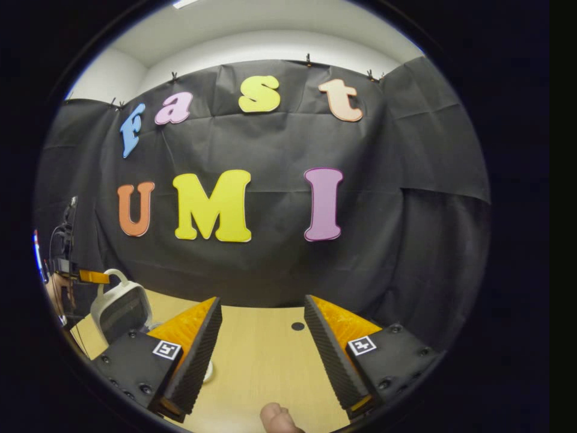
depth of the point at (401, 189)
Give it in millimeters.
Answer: approximately 823 millimeters
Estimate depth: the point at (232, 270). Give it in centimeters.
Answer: approximately 75.2 centimeters
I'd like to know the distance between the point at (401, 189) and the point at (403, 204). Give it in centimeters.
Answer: approximately 8.3 centimeters
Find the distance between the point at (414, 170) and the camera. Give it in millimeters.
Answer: approximately 771 millimeters
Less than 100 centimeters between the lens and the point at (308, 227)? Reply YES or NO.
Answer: YES
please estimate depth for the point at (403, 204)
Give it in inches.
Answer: approximately 32.6 inches
